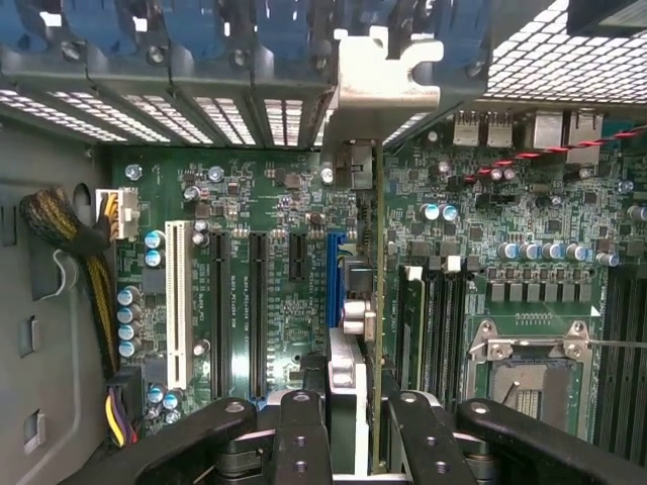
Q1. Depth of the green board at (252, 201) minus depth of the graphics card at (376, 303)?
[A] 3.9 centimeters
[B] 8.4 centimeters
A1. B

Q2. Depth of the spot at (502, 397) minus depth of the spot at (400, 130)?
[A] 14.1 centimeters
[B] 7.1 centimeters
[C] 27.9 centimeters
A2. B

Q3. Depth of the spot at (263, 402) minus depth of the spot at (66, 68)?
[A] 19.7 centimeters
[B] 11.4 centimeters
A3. B

